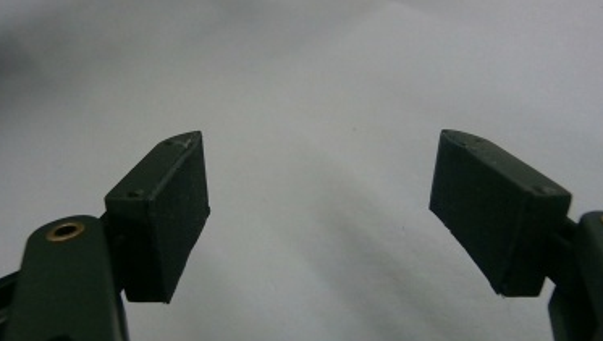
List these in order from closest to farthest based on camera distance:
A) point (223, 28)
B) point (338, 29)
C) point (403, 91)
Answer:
point (403, 91) → point (338, 29) → point (223, 28)

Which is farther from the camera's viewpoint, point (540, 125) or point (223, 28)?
point (223, 28)

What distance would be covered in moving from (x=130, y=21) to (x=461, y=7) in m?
0.251

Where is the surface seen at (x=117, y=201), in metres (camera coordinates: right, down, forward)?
(-0.036, 0.006, 0.069)

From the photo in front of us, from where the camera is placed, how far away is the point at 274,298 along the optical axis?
0.485 feet

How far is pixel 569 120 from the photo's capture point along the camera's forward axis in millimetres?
164

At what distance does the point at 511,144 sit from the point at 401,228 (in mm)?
66

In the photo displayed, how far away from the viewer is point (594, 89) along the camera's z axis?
170 millimetres

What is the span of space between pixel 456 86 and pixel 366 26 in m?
0.074

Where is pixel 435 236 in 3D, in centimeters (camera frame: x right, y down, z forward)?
(5.6, 2.8, 14.9)

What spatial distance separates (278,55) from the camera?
0.227 metres

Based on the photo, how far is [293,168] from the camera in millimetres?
179

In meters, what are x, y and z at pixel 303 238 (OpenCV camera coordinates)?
(0.001, 0.030, 0.159)

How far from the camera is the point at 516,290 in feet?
0.264

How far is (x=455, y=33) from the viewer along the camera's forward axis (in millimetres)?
208

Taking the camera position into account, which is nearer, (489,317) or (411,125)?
(489,317)

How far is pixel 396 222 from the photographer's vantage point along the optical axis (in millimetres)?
155

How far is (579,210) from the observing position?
0.142m

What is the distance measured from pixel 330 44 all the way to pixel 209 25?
99 mm

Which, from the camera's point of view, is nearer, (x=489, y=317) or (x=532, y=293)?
(x=532, y=293)

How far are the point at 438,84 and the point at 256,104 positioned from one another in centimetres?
10.3

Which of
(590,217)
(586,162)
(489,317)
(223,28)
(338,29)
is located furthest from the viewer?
(223,28)

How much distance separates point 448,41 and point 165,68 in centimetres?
18.5
